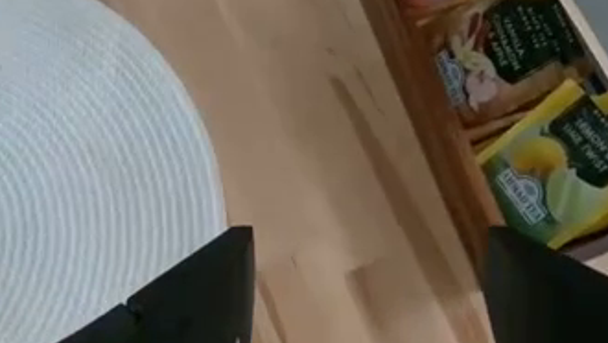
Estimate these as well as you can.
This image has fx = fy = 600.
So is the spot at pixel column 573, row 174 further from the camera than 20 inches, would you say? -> No.
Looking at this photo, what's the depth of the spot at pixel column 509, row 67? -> 12.1 inches.
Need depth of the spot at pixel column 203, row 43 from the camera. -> 14.6 inches.
